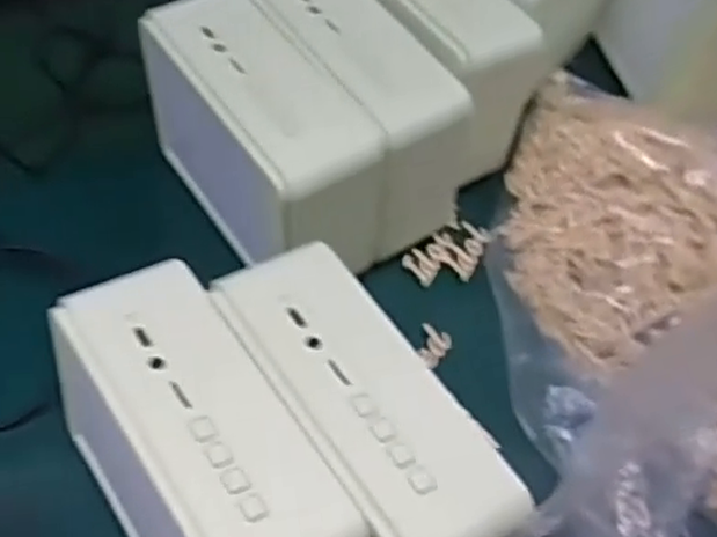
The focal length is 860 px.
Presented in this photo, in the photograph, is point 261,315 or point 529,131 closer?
point 261,315

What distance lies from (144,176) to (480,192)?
196mm

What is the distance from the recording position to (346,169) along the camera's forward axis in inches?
15.12

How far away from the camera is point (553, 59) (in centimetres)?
56.4

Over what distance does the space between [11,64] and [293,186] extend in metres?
0.232

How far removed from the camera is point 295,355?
314 millimetres

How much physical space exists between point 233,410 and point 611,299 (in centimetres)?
25.3

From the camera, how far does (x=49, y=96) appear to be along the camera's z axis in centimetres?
50.6

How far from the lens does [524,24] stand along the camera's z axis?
0.448 m

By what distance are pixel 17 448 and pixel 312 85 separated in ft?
0.707

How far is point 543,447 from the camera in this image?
1.336 feet

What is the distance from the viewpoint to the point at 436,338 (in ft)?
1.459

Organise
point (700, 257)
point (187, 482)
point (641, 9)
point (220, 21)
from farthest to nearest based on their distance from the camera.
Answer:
1. point (641, 9)
2. point (700, 257)
3. point (220, 21)
4. point (187, 482)

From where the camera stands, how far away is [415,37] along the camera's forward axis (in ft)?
1.408

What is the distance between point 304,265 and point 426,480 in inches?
3.93

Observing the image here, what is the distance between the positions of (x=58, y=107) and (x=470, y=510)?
357 millimetres

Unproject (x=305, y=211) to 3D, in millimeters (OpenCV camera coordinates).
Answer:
(-24, -26, 384)

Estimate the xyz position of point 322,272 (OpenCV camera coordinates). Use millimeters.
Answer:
(-14, 2, 339)

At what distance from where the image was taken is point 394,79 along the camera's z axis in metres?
0.412

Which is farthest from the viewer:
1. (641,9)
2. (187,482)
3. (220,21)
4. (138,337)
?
(641,9)

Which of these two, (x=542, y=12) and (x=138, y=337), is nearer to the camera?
(x=138, y=337)

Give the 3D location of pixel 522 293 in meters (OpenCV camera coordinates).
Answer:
(0.088, 0.014, 0.469)

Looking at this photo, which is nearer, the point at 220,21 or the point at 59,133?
the point at 220,21
